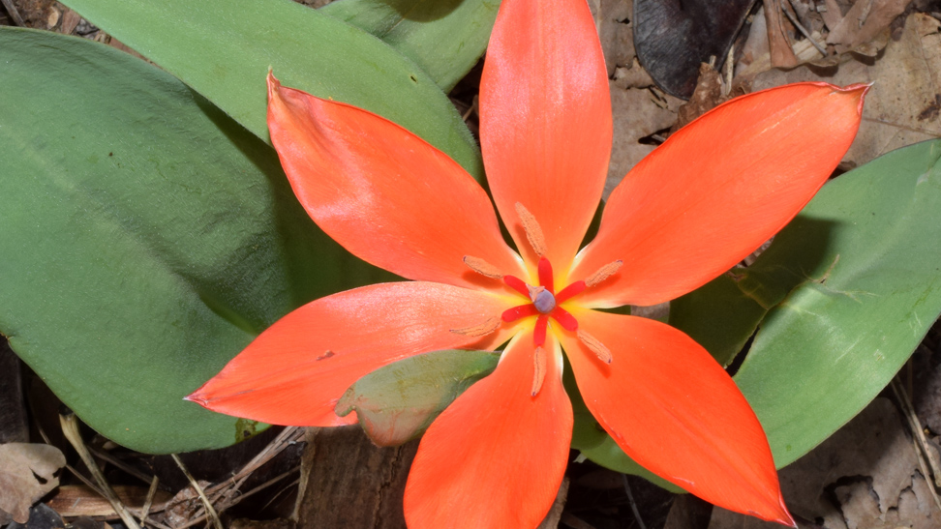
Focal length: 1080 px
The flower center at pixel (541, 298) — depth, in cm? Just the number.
16.9
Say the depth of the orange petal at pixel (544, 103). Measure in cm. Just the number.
16.6
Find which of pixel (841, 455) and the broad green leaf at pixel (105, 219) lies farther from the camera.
pixel (841, 455)
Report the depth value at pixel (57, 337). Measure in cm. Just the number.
17.4
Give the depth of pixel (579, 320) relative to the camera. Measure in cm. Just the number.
17.5
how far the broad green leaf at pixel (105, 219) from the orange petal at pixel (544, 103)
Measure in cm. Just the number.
7.2
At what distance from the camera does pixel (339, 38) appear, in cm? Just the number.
18.0
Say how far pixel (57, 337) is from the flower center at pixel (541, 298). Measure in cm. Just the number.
7.8
